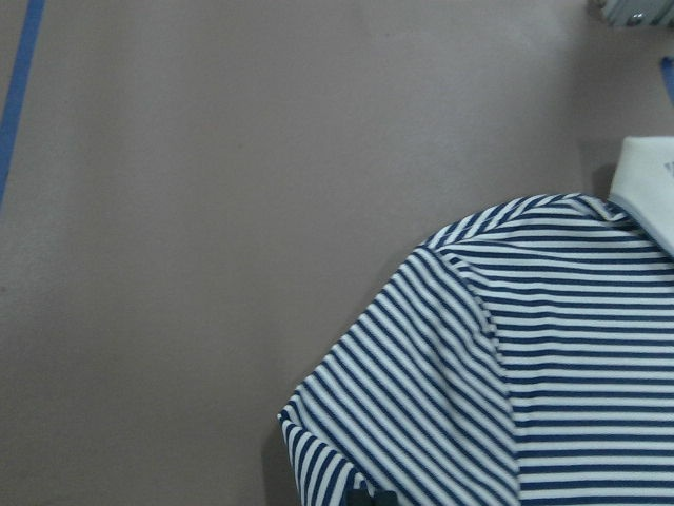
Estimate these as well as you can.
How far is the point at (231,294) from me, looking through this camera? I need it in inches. 9.2
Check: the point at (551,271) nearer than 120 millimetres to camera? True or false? False.
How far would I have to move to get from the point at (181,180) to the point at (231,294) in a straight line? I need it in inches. 2.7
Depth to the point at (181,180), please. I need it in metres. 0.256
